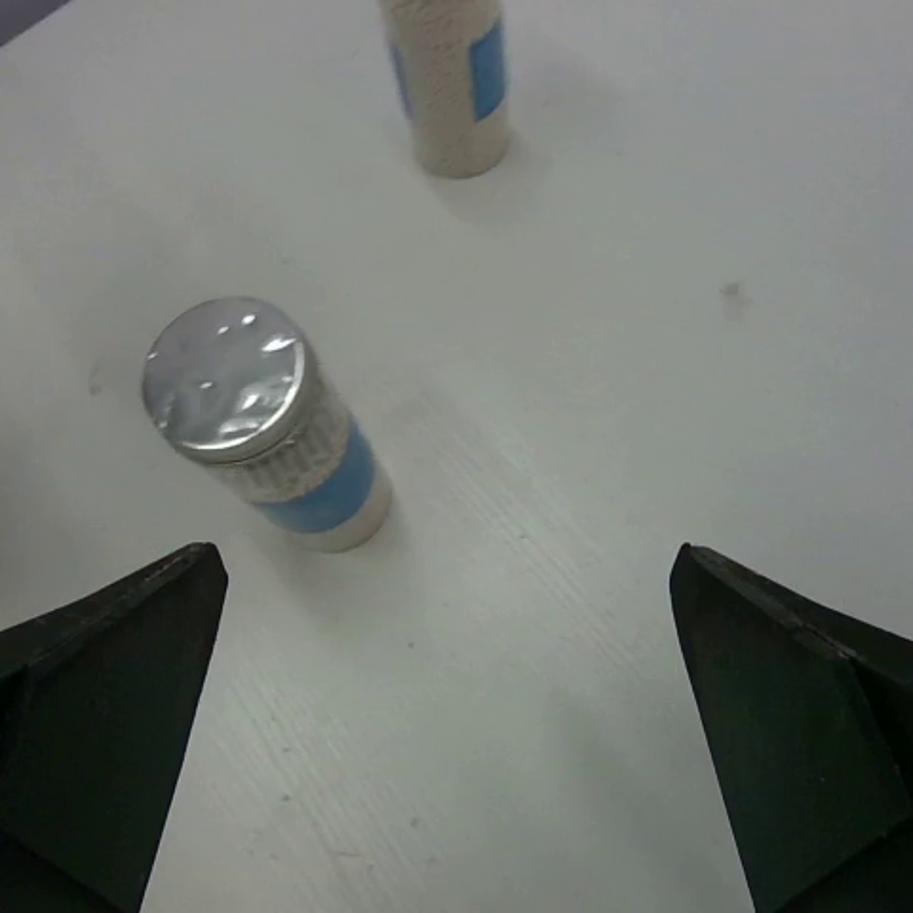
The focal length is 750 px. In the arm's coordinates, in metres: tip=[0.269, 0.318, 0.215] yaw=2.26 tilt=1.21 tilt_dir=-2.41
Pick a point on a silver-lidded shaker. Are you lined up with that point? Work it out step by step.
Silver-lidded shaker: pixel (234, 390)
Where the gripper would land, going straight down: (498, 655)
Offset right in the image ≈ -0.075 m
Offset up in the image ≈ 0.071 m
Image right, in the arm's axes = (cos(yaw), sin(yaw)) = (cos(2.26), sin(2.26)) = (-0.636, 0.772)
Image up, in the arm's axes = (-sin(yaw), cos(yaw)) = (-0.772, -0.636)
Move = offset right × image right + offset up × image up = -0.075 × (-0.636, 0.772) + 0.071 × (-0.772, -0.636) = (-0.007, -0.103) m
Goal = tip + move = (0.269, 0.318) + (-0.007, -0.103) = (0.262, 0.215) m
Distance to move = √((-0.007)² + (-0.103)²) = 0.103 m
Lined up (within 0.02 m)? 0.103 ≥ 0.02, so no
